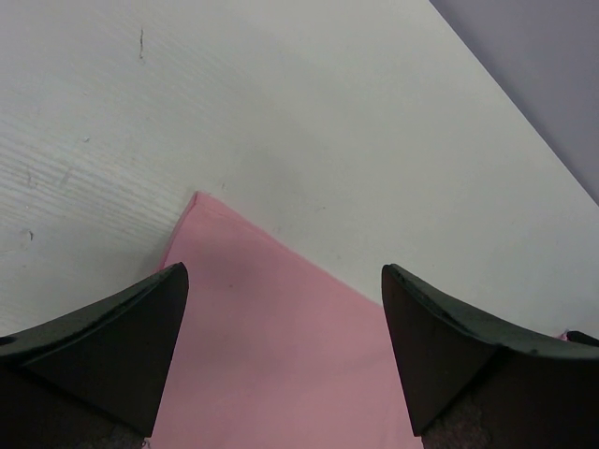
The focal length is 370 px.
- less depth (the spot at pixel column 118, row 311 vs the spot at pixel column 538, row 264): The spot at pixel column 118, row 311.
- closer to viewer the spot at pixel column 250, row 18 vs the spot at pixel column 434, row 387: The spot at pixel column 434, row 387.
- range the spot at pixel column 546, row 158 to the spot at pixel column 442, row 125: 7.1 inches.
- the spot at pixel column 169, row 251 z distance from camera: 8.2 inches.
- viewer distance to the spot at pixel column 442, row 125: 12.8 inches.
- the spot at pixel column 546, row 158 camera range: 16.3 inches.
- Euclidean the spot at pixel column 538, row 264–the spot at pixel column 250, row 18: 15.4 inches.
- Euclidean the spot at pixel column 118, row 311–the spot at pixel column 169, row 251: 4.6 inches.
